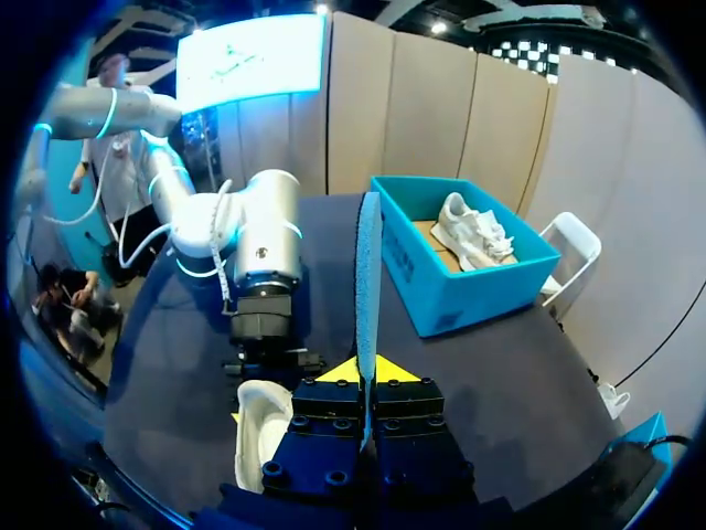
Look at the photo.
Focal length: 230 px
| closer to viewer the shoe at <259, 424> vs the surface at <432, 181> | The shoe at <259, 424> |
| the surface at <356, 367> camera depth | 4.0 inches |
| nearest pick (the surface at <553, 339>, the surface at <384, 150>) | The surface at <553, 339> |
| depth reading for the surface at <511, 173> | 78.0 inches |
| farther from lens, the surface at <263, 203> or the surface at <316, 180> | The surface at <316, 180> |
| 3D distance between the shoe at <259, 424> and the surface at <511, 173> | 106.7 inches |
